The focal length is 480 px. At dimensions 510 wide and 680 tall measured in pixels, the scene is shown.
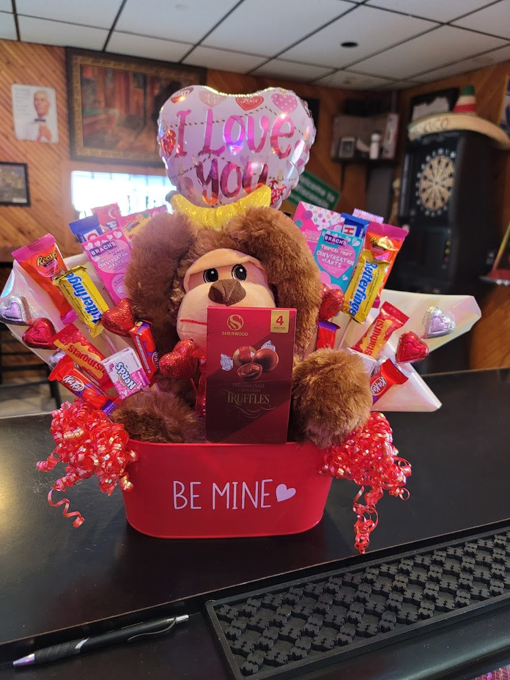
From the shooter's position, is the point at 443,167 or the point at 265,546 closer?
the point at 265,546

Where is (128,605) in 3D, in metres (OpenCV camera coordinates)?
(-0.13, 0.26, 0.48)

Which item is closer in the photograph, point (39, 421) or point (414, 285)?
point (39, 421)

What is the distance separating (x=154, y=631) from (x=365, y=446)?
280 mm

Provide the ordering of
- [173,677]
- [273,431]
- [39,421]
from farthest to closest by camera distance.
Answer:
[39,421], [273,431], [173,677]

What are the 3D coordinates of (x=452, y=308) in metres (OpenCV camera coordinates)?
(0.28, -0.05, 0.70)

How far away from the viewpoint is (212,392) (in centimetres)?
51

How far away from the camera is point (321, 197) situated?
444 cm

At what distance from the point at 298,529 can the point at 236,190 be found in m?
0.48

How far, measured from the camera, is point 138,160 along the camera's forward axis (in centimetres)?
389

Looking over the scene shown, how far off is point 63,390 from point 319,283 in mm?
3315

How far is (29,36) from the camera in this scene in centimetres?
325

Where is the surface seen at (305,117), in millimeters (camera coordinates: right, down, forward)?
(79, -348, 760)

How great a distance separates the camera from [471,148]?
3088 mm

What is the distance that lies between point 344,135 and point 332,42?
4.24 feet

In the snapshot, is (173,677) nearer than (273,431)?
Yes

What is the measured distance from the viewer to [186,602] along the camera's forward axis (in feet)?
1.60

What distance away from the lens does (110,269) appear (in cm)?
63

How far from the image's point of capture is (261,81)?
4066 mm

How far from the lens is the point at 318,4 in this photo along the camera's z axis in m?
2.54

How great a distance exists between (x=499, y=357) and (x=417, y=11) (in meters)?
2.27

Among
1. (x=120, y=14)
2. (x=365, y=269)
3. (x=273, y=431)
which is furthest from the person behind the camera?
(x=120, y=14)

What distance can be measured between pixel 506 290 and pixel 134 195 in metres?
2.87
